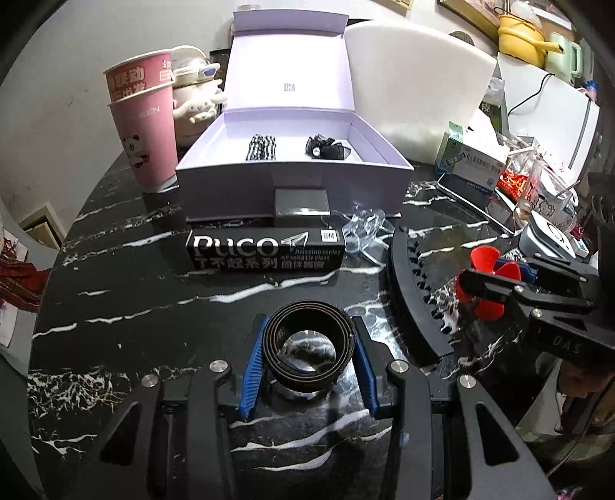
[request] Determine the physical width of the black Puco box at x=233, y=249.
[reply] 1.2 inches
[request] How much is the distance from the black Puco box at x=233, y=249 to the lid at x=289, y=58?
[reply] 15.4 inches
